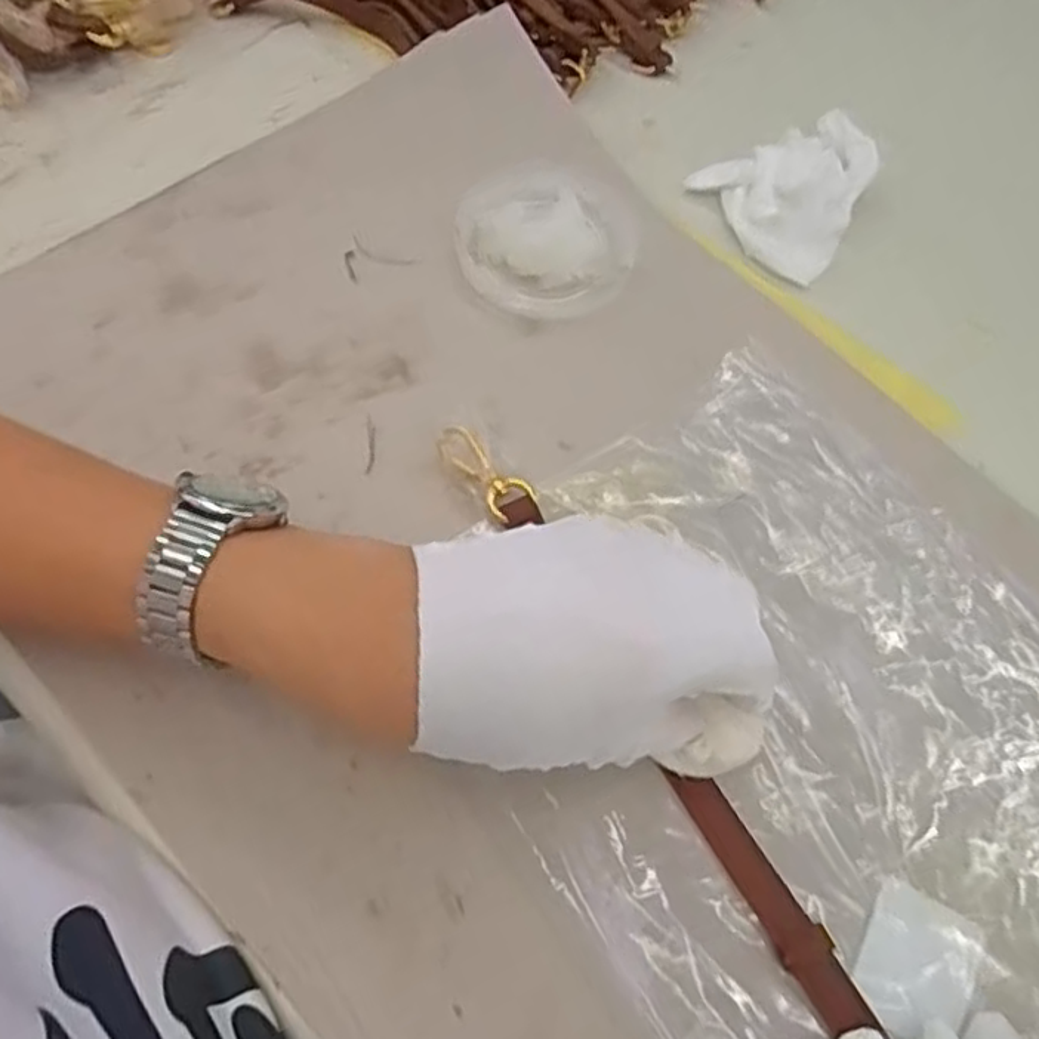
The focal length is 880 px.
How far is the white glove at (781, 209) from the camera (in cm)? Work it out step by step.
Edges: (745, 255), (874, 139)
Real size ≈ 10.1 cm
Size in pixels = √((874 − 745)² + (255 − 139)²) = 173 px
Distance from the camera = focal length × real size / size in pixels = 880 × 10.1 / 173 = 51.4 cm
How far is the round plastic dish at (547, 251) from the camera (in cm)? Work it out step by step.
Edges: (455, 243), (639, 244)
Real size ≈ 10.3 cm
Size in pixels = √((639 − 455)² + (244 − 243)²) = 184 px
Distance from the camera = focal length × real size / size in pixels = 880 × 10.3 / 184 = 49.3 cm
